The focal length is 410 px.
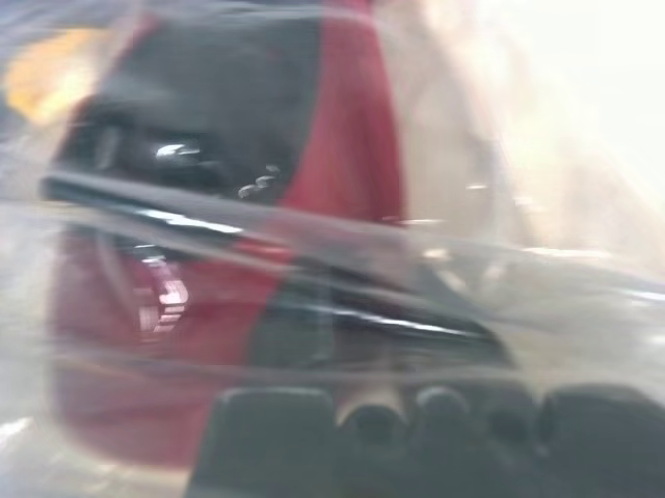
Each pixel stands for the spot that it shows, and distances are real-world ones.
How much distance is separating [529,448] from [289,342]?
0.275 feet

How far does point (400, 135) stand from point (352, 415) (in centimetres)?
12.7

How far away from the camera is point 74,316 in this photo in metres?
0.142

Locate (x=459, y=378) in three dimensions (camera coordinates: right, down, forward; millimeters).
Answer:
(37, 36, 114)

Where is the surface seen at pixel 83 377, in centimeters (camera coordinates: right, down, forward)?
(-8.0, 4.2, 13.3)

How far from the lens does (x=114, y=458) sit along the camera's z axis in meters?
0.117

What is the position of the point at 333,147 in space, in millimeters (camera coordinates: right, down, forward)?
(2, -36, 146)

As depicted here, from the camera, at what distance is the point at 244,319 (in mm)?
130

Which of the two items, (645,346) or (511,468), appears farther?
(645,346)

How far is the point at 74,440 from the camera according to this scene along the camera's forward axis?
0.123 m

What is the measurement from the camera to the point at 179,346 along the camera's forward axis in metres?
0.133

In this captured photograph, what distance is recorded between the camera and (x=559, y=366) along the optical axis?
0.114 m

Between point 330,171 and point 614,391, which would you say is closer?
point 614,391

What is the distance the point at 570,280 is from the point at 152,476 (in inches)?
5.20

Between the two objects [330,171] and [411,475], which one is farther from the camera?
[330,171]

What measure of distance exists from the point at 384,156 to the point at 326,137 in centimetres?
2.2

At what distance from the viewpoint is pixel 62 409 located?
0.129 metres

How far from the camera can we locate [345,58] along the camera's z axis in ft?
0.512

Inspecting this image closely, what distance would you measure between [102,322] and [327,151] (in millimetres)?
98

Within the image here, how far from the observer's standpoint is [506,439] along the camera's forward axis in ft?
0.161
